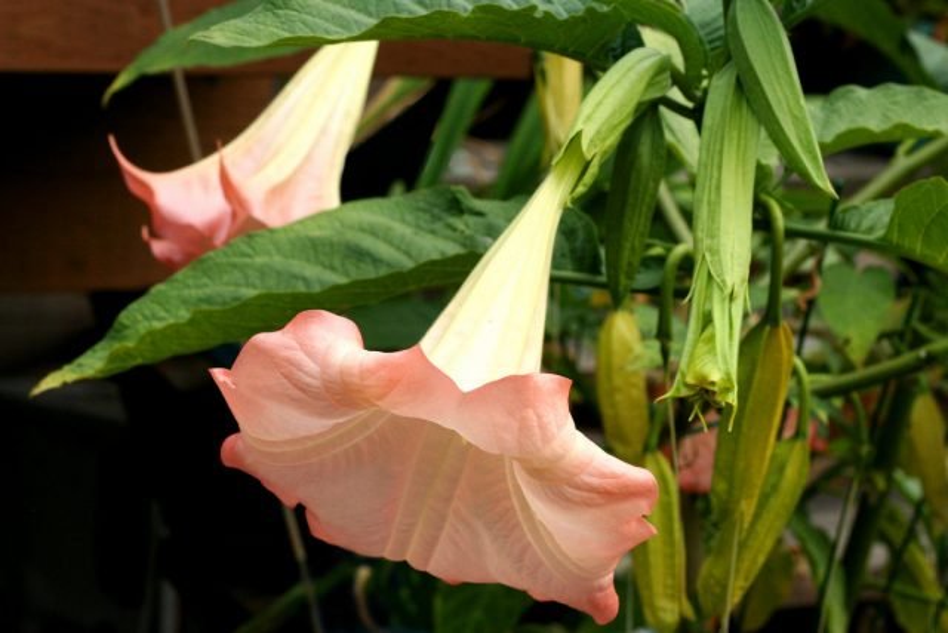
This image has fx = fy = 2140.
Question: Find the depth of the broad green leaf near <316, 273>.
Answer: Estimated at 70.8 cm.

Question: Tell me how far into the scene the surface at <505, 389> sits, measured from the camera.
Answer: It's 56.3 cm away.

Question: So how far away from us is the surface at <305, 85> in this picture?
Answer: The depth is 81.3 cm.

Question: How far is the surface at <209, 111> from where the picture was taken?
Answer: Looks like 98.9 cm.

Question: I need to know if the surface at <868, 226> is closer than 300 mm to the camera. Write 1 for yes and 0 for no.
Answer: 0

